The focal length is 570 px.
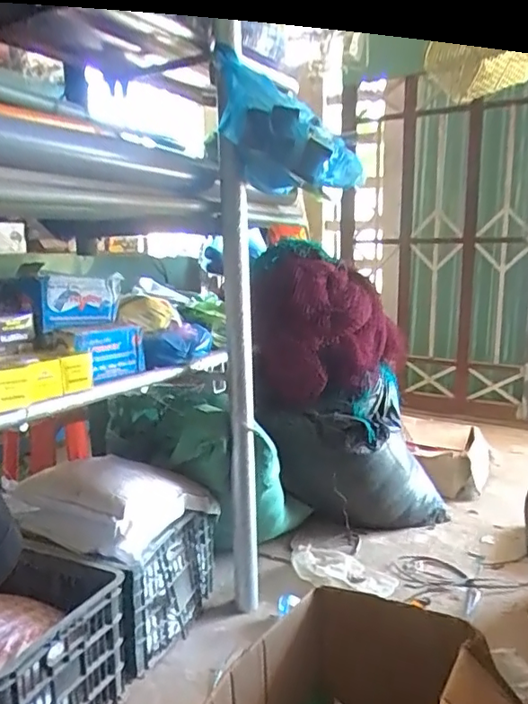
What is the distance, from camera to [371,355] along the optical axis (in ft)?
5.323

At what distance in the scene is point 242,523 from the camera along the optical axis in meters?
1.436

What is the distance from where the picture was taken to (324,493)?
170.5 cm

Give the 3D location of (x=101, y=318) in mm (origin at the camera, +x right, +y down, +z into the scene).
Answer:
(-356, -74, 1238)

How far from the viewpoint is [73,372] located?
3.468ft

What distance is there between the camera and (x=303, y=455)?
1661 millimetres

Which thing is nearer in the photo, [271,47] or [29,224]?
[271,47]

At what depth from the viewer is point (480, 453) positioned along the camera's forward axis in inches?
86.62

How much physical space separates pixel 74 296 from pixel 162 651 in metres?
0.822

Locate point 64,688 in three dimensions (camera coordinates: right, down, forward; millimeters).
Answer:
(-358, 603, 1016)

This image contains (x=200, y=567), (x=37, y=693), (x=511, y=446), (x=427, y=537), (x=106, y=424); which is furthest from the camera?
(x=511, y=446)

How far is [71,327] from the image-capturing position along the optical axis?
3.903 feet

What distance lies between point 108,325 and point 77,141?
1.236ft

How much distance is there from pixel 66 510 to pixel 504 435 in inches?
83.07

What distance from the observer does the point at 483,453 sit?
7.269 ft

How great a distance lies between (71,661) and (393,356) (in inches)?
48.76

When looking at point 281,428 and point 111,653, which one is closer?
point 111,653

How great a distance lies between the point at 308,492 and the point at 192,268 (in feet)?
2.669

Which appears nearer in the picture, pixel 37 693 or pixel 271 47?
pixel 37 693

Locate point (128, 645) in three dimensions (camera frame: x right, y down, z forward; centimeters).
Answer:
(-28.2, 61.3, 118.3)

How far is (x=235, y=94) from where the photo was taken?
3.799 feet

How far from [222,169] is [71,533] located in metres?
0.895

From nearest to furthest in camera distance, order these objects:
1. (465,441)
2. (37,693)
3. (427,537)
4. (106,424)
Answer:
(37,693)
(106,424)
(427,537)
(465,441)
